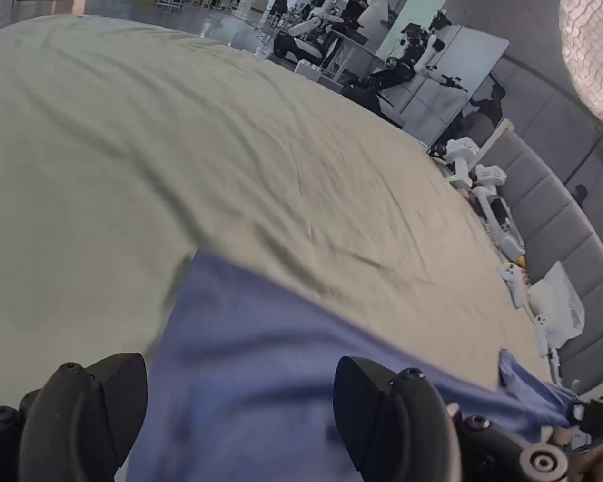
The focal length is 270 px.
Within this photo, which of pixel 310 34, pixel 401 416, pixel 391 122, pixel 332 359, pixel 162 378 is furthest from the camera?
pixel 310 34

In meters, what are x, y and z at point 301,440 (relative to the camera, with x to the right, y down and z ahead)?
(0.007, 0.126, 0.142)

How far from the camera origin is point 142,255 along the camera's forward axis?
6.43 inches

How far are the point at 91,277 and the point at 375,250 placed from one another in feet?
0.952

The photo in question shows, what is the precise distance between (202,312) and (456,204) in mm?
795

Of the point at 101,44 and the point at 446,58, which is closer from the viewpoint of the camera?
the point at 101,44

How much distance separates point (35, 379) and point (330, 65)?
435.2 centimetres

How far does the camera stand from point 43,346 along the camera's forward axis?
9.4 centimetres

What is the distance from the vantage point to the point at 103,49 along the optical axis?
13.15 inches

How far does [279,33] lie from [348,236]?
397.3 cm

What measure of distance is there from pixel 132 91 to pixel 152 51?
0.779 feet

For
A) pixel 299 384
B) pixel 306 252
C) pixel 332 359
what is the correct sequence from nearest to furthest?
pixel 299 384
pixel 332 359
pixel 306 252

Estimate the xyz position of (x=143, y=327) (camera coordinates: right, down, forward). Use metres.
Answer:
(-0.093, 0.053, 0.137)

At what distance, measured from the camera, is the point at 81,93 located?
0.227m

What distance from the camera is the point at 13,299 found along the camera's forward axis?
93 mm

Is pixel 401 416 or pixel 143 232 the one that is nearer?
pixel 401 416

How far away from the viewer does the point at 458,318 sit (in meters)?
0.344

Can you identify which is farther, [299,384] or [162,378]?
[299,384]

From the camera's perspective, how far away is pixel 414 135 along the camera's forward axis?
295.1 centimetres

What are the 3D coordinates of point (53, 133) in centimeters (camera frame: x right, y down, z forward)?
(-24.0, -11.3, 17.4)

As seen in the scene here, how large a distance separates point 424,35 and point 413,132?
4.048 ft

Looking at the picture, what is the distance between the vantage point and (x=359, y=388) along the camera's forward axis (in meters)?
0.088

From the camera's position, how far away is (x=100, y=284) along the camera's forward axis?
0.135m
